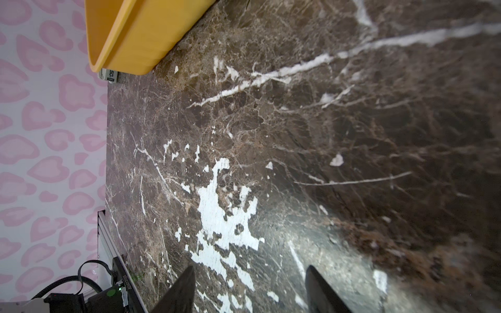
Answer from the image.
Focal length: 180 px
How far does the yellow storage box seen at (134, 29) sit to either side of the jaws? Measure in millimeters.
left by 118 millimeters
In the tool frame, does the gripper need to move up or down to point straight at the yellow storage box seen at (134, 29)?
up
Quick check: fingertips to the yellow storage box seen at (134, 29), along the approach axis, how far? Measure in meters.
0.150 meters
